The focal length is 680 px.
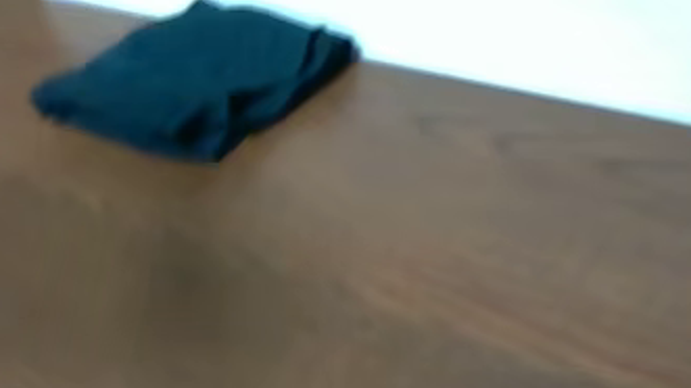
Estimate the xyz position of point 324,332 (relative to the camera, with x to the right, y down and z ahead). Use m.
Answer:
(-0.014, 0.103, 0.506)

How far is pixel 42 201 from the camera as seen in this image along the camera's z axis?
0.68 meters

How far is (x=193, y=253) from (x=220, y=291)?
0.187 ft

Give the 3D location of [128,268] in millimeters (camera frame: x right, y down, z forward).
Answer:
(-180, 62, 588)

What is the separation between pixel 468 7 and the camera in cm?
72.4

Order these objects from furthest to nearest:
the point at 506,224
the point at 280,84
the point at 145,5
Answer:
the point at 145,5
the point at 280,84
the point at 506,224

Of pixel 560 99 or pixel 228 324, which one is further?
pixel 560 99

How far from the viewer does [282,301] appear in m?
0.54

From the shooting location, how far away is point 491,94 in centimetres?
74.3

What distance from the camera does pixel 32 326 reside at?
54.7cm

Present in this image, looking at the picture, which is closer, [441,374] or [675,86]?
[441,374]

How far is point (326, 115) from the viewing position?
2.451 ft

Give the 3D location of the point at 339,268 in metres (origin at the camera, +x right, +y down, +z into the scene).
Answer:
(-0.004, 0.061, 0.559)

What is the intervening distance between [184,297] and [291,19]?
38.2cm

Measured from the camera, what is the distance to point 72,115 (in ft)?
2.50

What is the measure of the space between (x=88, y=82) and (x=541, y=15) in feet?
1.61

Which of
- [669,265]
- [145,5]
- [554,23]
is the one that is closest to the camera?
[669,265]

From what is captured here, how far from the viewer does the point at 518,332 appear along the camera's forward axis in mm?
483

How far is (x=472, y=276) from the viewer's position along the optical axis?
53.2cm

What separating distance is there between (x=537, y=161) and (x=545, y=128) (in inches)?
2.37

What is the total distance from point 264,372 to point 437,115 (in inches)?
13.95

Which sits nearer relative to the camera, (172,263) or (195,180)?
(172,263)

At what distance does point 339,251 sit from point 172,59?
1.154ft
